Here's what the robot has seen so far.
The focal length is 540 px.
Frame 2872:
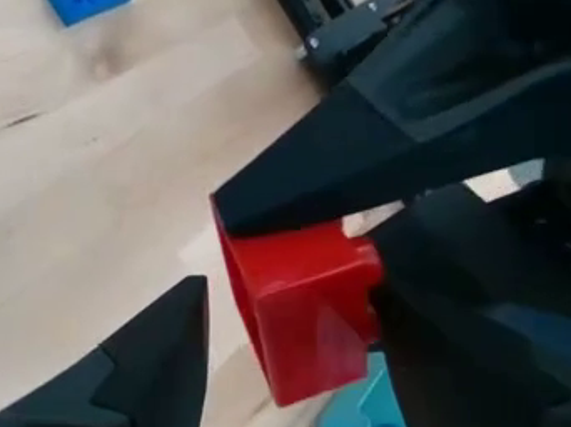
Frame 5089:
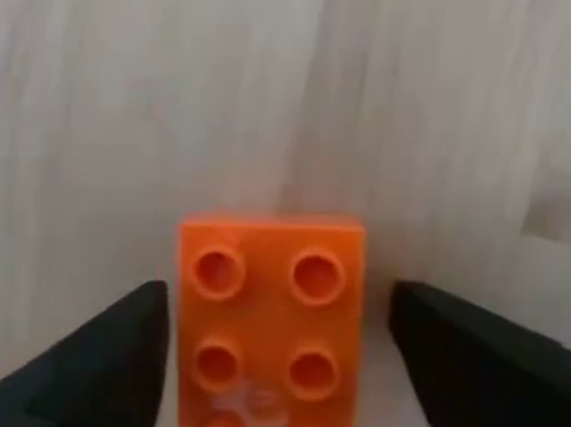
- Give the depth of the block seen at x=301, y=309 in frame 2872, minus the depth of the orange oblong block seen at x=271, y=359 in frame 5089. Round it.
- 0.02 m
